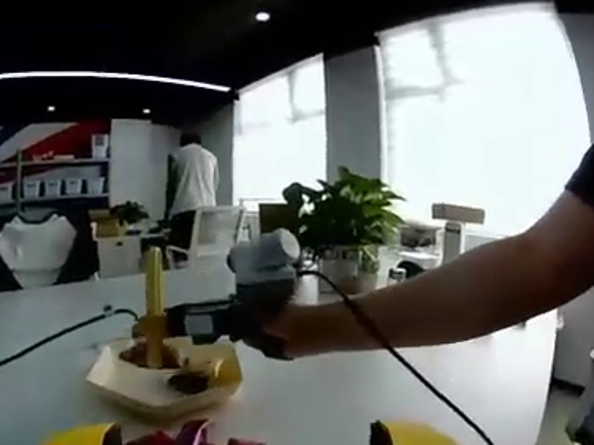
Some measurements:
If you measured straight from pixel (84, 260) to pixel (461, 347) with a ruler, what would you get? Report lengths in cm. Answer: 114.9
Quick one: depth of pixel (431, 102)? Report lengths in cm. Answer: 238.5
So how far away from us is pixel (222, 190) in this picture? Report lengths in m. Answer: 4.567
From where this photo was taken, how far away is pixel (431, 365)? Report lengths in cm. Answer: 46.9
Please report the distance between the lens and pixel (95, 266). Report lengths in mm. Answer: 1005
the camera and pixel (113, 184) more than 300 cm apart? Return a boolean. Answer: true
